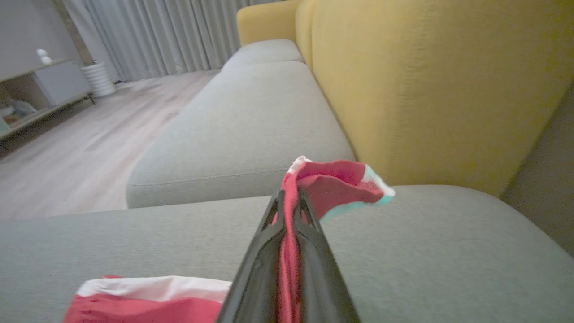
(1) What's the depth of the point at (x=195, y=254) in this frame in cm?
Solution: approx. 27.2 cm
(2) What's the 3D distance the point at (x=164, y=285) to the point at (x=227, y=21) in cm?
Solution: approx. 354.6 cm
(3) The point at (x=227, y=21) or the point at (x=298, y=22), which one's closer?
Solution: the point at (x=298, y=22)
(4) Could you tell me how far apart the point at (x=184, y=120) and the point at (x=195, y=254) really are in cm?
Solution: approx. 55.7 cm
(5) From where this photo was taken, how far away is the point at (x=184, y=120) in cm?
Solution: approx. 70.3 cm
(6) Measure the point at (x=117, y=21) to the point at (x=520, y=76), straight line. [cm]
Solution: approx. 408.0 cm
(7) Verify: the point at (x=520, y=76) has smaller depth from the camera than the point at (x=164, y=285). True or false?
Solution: false
